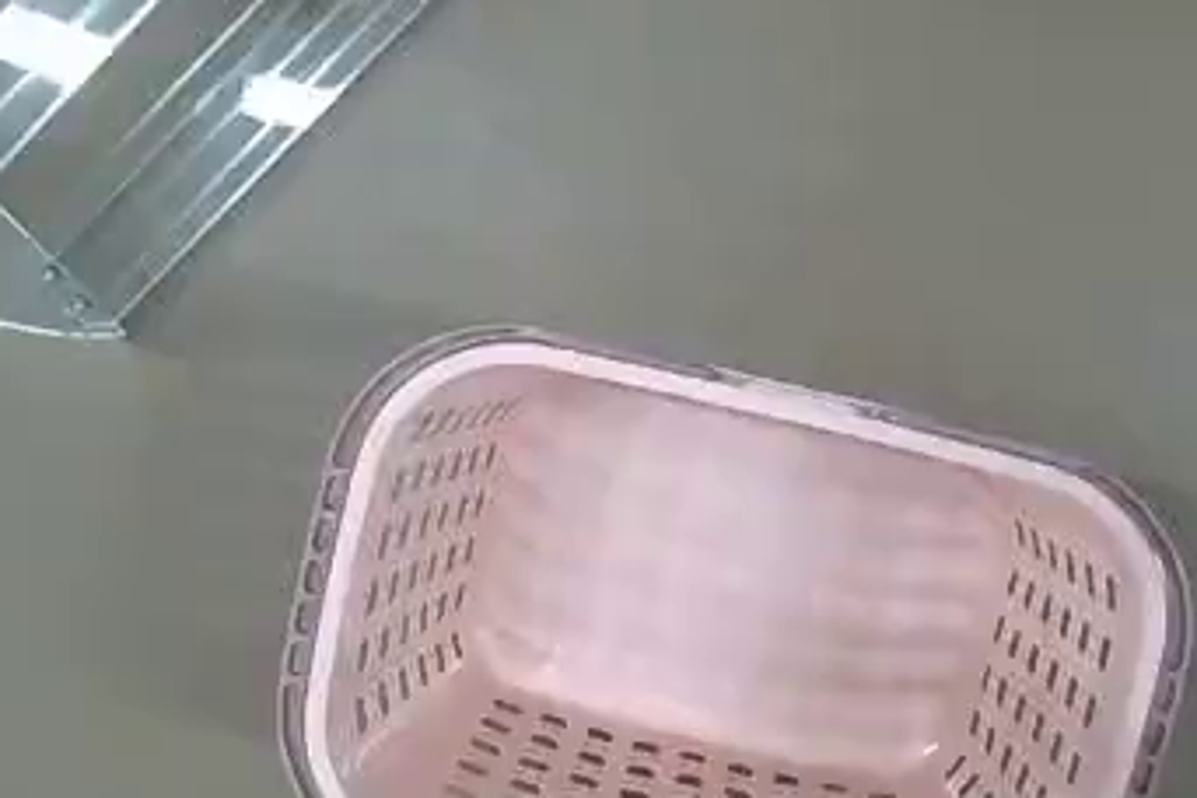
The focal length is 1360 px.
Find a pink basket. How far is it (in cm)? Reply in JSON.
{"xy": [775, 673], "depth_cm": 63.7}
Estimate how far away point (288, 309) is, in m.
0.631
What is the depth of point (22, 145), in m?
0.620
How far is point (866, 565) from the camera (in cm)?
62.9
